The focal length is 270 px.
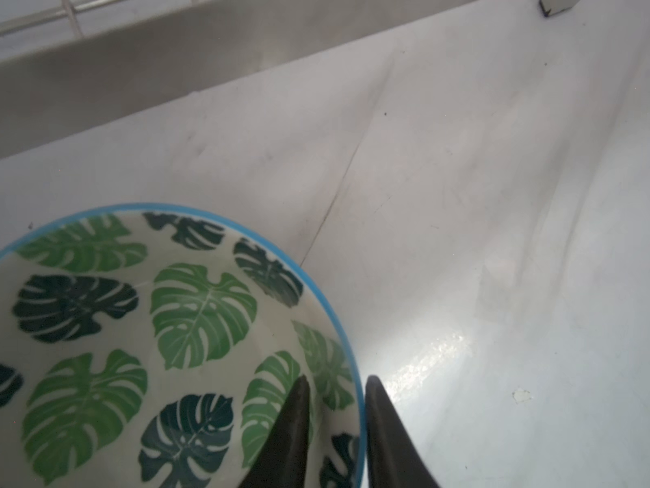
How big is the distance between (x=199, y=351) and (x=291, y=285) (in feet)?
0.216

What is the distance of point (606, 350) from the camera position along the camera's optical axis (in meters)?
0.144

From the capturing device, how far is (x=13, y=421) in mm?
93

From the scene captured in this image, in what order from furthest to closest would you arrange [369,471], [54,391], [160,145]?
[160,145], [54,391], [369,471]

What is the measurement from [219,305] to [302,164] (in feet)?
0.235

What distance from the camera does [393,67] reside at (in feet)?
0.457

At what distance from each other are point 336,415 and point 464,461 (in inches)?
3.92

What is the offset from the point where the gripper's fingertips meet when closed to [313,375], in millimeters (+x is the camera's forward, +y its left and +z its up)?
(9, 8, 2)

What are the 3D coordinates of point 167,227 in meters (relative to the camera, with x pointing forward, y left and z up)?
(0.085, 0.047, 0.005)

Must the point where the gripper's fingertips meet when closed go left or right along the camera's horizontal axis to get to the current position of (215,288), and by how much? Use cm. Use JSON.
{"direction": "left", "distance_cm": 5.0}

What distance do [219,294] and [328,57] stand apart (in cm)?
11.9

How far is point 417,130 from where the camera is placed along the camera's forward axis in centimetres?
14.0

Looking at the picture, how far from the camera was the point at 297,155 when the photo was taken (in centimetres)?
13.5

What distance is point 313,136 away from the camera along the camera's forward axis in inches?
5.35

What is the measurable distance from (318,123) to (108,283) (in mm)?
107

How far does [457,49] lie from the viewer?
0.466 ft

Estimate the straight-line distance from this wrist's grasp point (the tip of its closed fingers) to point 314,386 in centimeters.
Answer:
1.1

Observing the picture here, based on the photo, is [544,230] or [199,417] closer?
[199,417]

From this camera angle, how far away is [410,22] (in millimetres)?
140

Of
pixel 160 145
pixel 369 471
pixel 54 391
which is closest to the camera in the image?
pixel 369 471

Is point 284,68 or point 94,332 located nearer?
point 94,332

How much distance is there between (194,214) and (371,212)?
84 millimetres

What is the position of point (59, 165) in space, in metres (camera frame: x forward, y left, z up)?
(0.129, 0.120, 0.033)

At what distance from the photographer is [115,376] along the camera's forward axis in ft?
0.378

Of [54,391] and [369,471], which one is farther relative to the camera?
[54,391]

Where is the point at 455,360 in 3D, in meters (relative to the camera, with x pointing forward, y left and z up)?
(0.139, -0.067, -0.056)

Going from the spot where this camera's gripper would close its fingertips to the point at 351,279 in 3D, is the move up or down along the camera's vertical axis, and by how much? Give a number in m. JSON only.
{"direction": "up", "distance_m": 0.032}
